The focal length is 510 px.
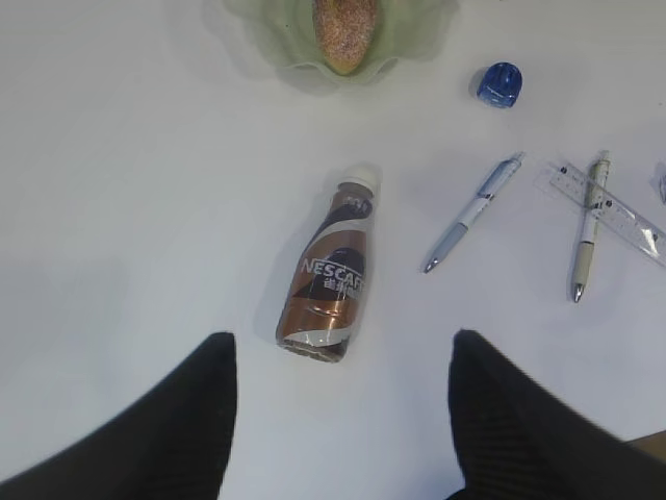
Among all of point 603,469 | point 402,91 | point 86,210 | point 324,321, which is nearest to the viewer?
point 603,469

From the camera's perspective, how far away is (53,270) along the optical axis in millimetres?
453

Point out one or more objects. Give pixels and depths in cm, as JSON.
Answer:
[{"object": "plate", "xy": [411, 42], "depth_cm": 50.9}, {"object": "bottle", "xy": [330, 274], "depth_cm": 39.5}]

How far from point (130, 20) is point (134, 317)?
0.984ft

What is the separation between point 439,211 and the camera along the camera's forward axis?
0.470 meters

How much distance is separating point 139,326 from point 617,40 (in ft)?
1.756

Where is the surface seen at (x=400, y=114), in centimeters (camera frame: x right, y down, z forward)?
(6.4, -11.6, 49.7)

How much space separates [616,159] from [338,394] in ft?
1.102

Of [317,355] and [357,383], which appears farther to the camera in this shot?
[357,383]

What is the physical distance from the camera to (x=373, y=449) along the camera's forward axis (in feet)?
1.363

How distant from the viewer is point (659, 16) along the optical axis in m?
0.530

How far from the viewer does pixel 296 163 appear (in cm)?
48.1

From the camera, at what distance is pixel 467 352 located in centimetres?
10.4

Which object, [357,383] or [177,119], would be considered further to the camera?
[177,119]

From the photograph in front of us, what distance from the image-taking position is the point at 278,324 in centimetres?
40.3

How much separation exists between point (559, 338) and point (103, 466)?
0.437m

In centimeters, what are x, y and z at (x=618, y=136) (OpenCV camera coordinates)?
(27.1, -9.2, 49.2)

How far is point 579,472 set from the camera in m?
0.067
